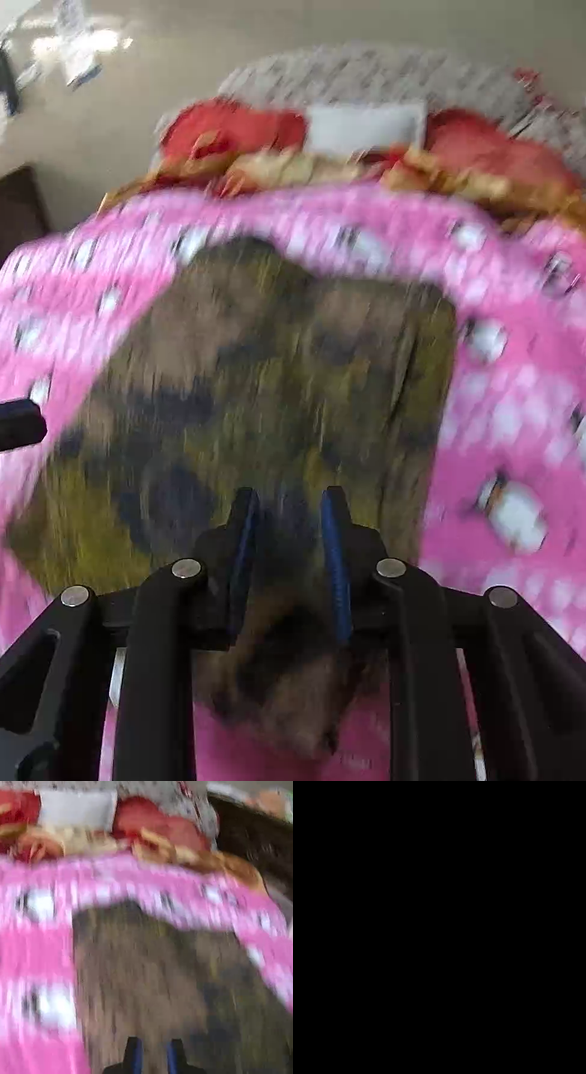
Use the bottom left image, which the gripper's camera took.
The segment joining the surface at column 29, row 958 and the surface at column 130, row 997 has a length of 13.2 cm.
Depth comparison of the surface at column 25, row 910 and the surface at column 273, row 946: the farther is the surface at column 273, row 946.
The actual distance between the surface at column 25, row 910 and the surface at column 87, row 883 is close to 9.3 cm.
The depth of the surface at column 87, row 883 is 33.9 cm.
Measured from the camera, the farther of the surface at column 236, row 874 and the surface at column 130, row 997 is the surface at column 236, row 874.
